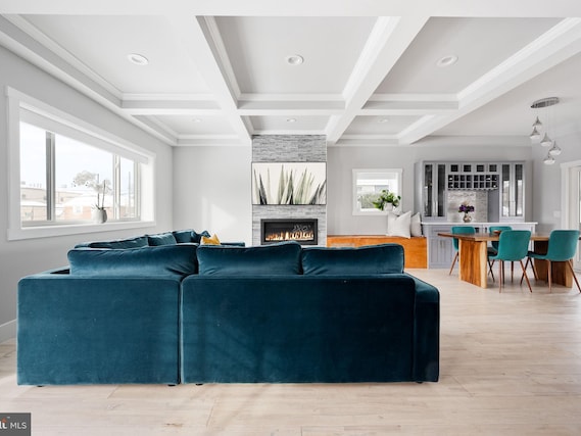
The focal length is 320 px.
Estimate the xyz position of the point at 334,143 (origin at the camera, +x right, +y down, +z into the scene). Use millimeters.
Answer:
(903, -1535, 6515)

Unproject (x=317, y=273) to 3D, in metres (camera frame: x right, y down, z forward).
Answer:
(0.17, 0.35, 1.98)

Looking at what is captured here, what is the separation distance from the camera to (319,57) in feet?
10.7

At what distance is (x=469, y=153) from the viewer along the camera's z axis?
6.72m

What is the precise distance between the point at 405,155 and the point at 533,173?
268 cm

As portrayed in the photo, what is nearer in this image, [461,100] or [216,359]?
[216,359]

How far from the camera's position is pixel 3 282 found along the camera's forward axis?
2.62 meters

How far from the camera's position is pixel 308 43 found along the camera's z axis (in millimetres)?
2979

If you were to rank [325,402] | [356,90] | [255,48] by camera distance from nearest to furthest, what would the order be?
[325,402], [255,48], [356,90]

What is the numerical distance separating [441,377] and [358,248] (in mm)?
976

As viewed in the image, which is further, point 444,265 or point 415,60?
point 444,265

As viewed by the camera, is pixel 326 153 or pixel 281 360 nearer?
pixel 281 360

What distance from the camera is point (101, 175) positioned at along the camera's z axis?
15.1 ft

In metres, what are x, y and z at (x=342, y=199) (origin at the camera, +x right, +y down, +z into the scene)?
(1.11, -0.39, 6.77)

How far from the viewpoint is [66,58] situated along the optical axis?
312cm

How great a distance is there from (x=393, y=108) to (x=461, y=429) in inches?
148

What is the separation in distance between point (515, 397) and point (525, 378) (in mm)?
297

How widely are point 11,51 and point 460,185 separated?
7030 mm

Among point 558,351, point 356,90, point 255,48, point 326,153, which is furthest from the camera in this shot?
point 326,153

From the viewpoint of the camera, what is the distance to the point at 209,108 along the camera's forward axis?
4320mm

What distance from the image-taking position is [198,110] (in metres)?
4.32

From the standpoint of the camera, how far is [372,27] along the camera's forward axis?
8.97 feet

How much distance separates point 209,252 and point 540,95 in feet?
16.1
